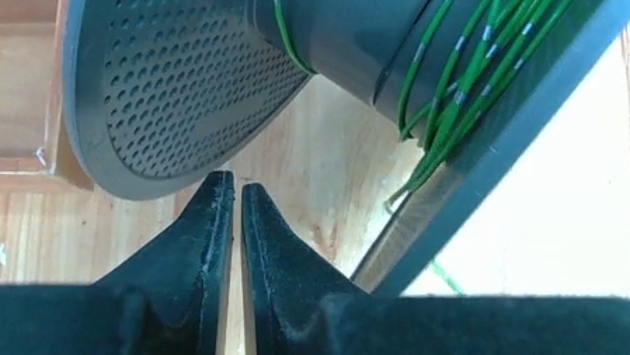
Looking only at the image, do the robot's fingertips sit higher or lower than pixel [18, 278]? Higher.
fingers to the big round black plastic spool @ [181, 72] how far 33 millimeters.
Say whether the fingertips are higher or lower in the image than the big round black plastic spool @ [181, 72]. Lower.
